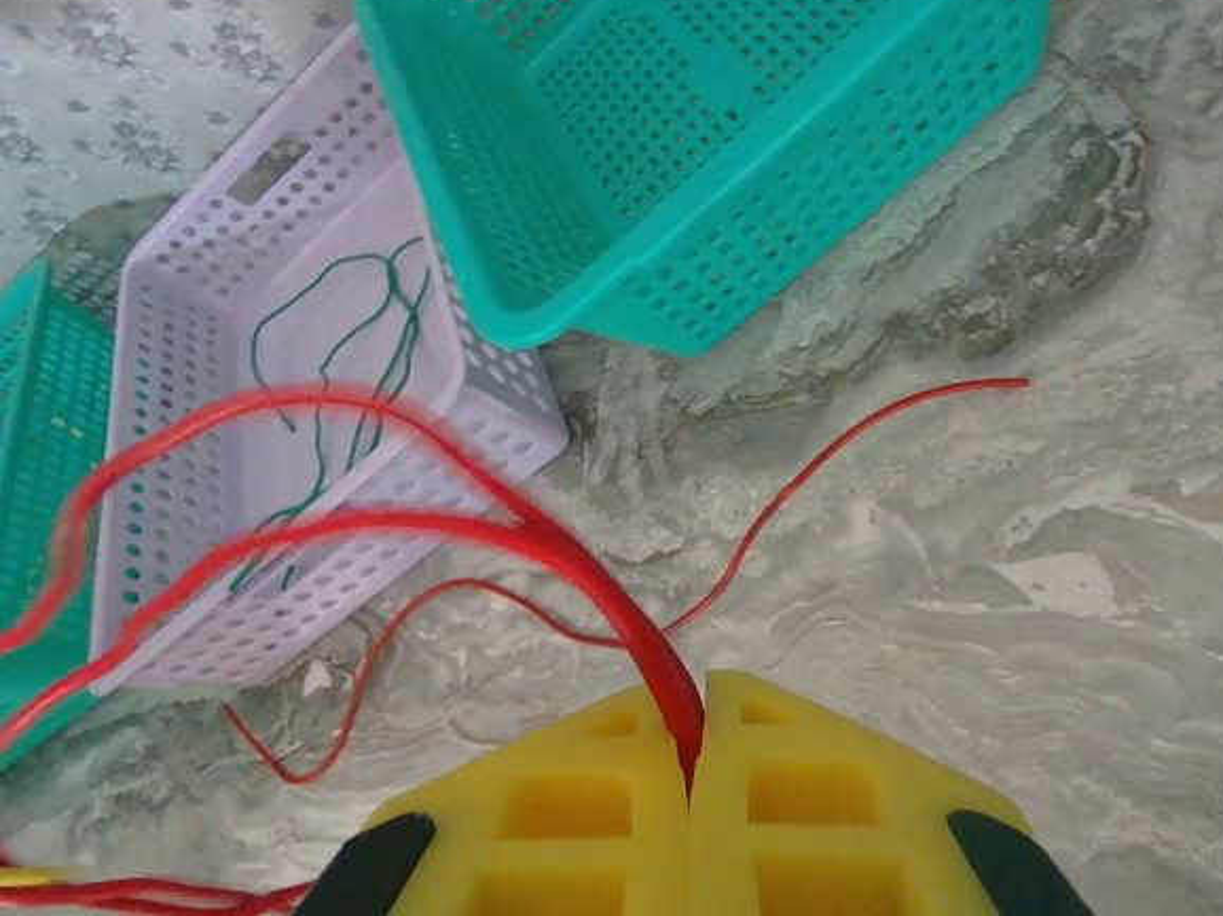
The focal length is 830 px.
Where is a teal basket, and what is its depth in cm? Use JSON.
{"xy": [656, 100], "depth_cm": 45.0}
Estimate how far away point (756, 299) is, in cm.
34.8
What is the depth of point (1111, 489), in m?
0.259
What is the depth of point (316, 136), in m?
0.555
